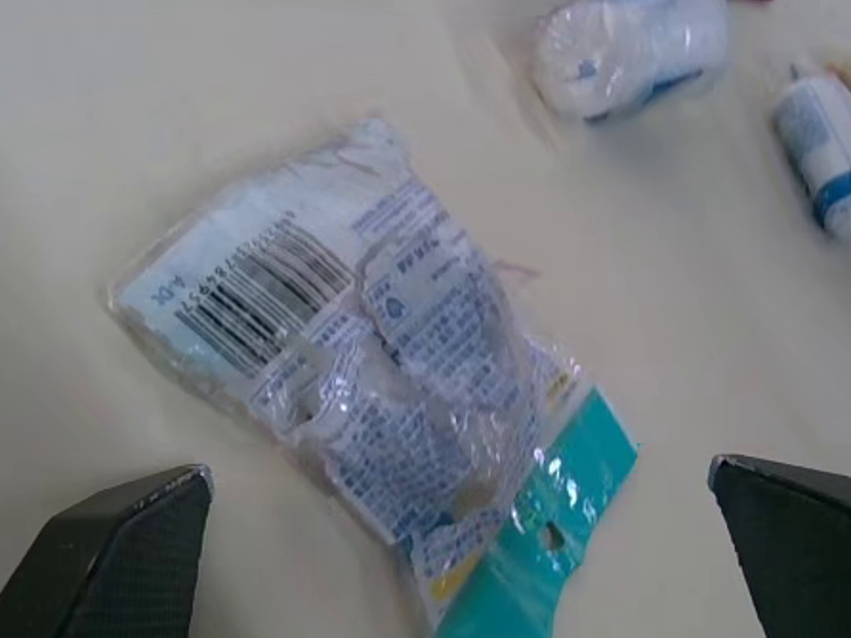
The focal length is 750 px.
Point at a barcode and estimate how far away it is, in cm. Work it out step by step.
Pixel: (260, 298)
Opposite edges: (230, 260), (300, 330)
Apparent size = sqrt((300 - 230)^2 + (330 - 260)^2) = 99 px
Real size ≈ 1.5 cm
Distance from the camera = focal length * real size / apparent size = 750 * 1.5 / 99 = 11.4 cm
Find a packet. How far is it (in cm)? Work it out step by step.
Pixel: (323, 298)
Opposite edges: (222, 191), (579, 560)
Apparent size = sqrt((579 - 222)^2 + (560 - 191)^2) = 513 px
Real size ≈ 8.7 cm
Distance from the camera = focal length * real size / apparent size = 750 * 8.7 / 513 = 12.7 cm
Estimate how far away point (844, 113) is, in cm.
29.4
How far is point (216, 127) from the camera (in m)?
0.122
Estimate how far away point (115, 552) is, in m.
0.073
